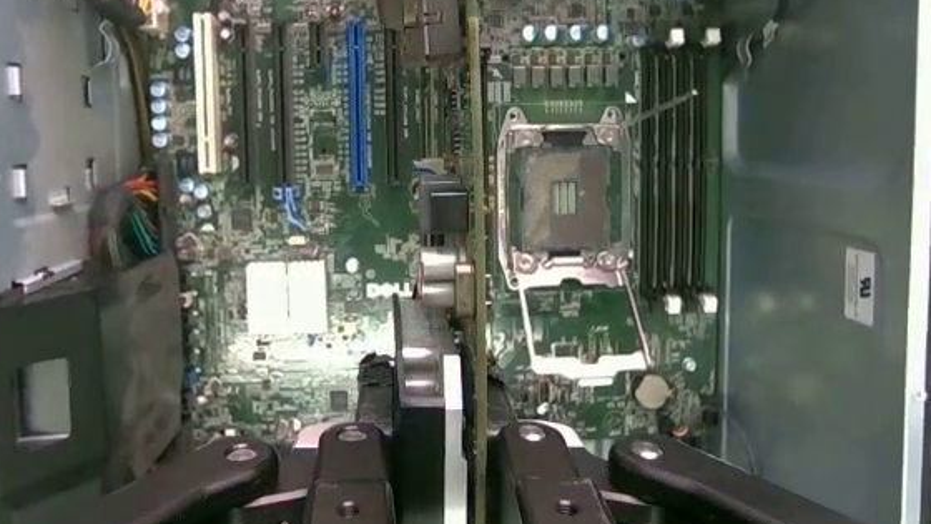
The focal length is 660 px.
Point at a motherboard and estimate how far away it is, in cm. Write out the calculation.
Location: (296, 117)
Endpoints: (179, 200), (716, 159)
Apparent span = sqrt((716 - 179)**2 + (200 - 159)**2) = 539 px
True span ~ 30.2 cm
Depth = focal length * true span / apparent span = 660 * 30.2 / 539 = 37.0 cm
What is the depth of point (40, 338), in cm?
23.6
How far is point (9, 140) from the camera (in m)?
0.240
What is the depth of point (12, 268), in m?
0.239
